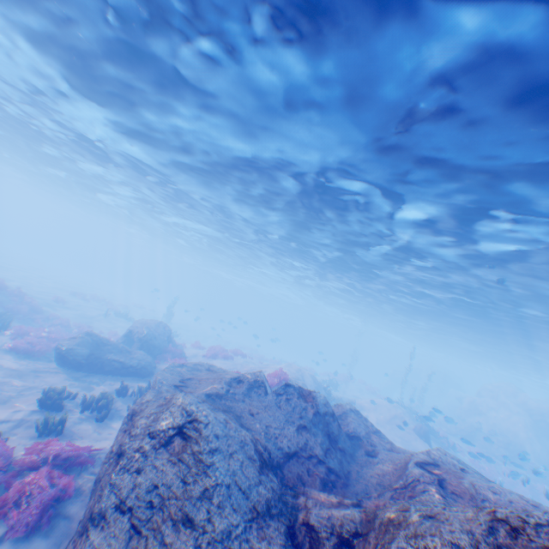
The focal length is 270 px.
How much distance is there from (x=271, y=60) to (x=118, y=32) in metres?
5.50

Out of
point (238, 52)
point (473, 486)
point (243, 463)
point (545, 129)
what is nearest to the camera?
point (243, 463)

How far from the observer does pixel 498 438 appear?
86.5 ft

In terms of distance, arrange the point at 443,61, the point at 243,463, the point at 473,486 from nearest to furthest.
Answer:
the point at 243,463
the point at 473,486
the point at 443,61

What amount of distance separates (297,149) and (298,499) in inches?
443

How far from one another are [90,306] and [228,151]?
27194 mm

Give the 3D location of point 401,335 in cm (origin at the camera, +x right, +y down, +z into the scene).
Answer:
(2483, 1204, 5388)

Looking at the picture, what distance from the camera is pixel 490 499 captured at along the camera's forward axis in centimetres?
545

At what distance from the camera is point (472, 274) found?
1617 centimetres

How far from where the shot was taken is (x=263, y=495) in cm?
483

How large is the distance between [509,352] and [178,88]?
40.7 meters

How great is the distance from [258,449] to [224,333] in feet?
179

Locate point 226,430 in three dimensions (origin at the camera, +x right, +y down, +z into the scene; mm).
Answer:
(-1006, 3230, 5695)

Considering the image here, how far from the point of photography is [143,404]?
24.3 feet

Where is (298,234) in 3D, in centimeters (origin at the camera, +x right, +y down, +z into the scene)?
(187, -306, 2103)

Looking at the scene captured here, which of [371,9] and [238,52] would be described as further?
[238,52]

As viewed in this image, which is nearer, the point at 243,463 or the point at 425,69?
the point at 243,463

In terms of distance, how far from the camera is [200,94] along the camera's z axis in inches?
412

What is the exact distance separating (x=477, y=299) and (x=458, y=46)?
18.7 metres

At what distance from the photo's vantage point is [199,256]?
181ft

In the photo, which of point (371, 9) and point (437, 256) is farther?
point (437, 256)

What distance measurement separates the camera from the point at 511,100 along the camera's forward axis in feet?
21.5

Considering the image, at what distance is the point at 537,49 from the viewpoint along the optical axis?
549 centimetres
